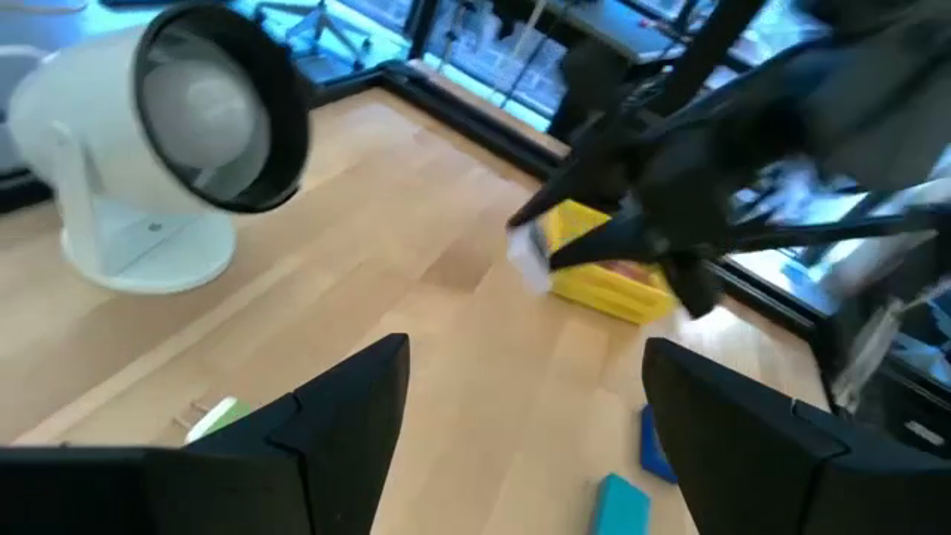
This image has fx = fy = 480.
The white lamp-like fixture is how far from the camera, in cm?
Approximately 25.5 centimetres.

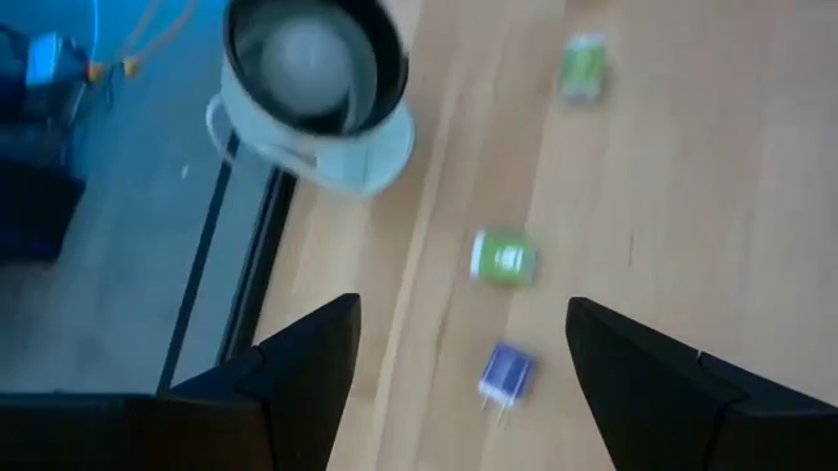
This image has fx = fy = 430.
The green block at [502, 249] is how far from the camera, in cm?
Approximately 29.1 centimetres.

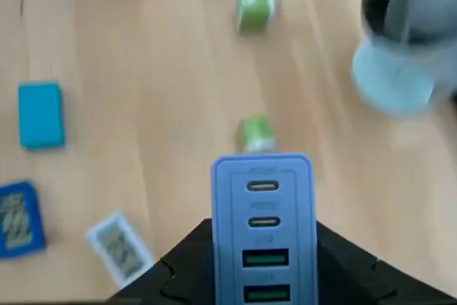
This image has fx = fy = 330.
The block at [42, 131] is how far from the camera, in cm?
Approximately 29.7 centimetres.

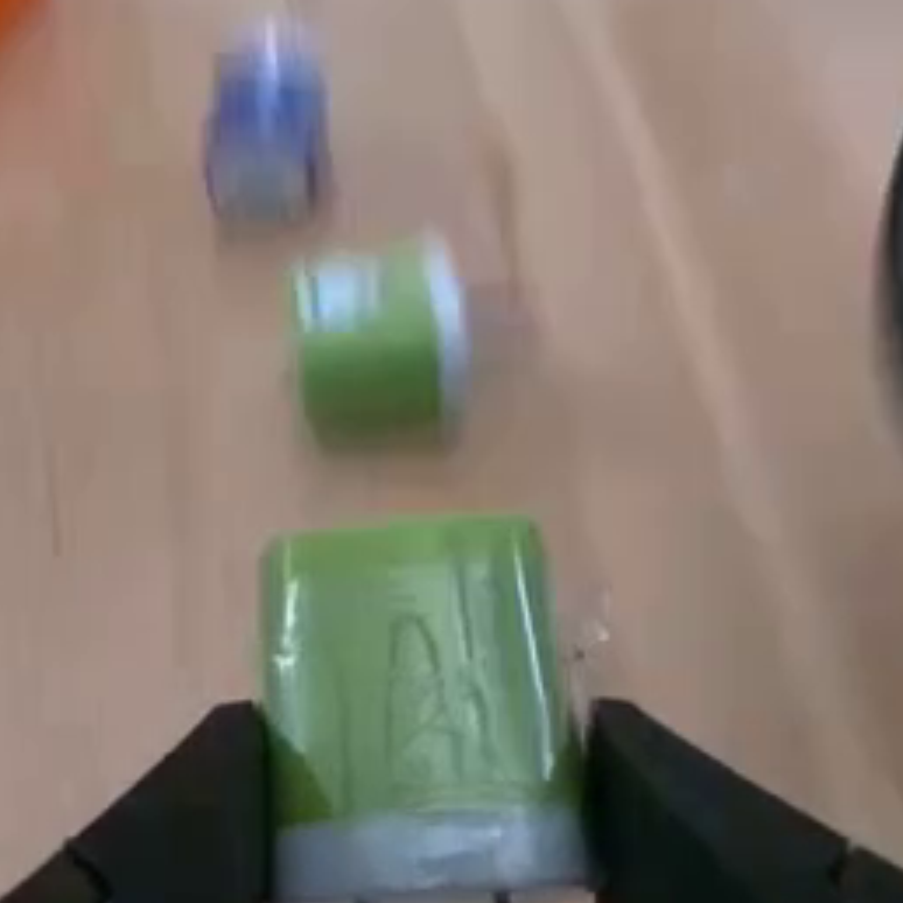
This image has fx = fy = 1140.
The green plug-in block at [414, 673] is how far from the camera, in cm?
Approximately 9.9 centimetres.

